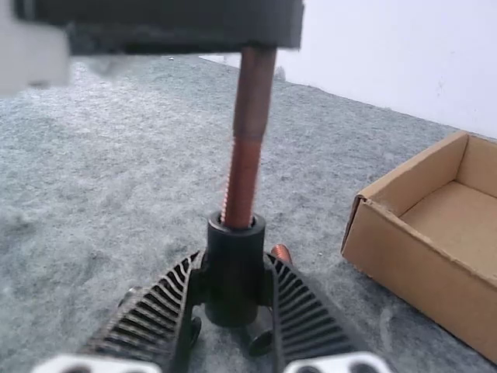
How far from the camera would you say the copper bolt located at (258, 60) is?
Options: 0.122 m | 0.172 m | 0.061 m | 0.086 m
0.086 m
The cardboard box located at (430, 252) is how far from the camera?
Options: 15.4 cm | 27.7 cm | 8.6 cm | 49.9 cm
15.4 cm
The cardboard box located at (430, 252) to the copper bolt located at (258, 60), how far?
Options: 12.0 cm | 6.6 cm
12.0 cm
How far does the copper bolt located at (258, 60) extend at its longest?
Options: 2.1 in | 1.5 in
2.1 in
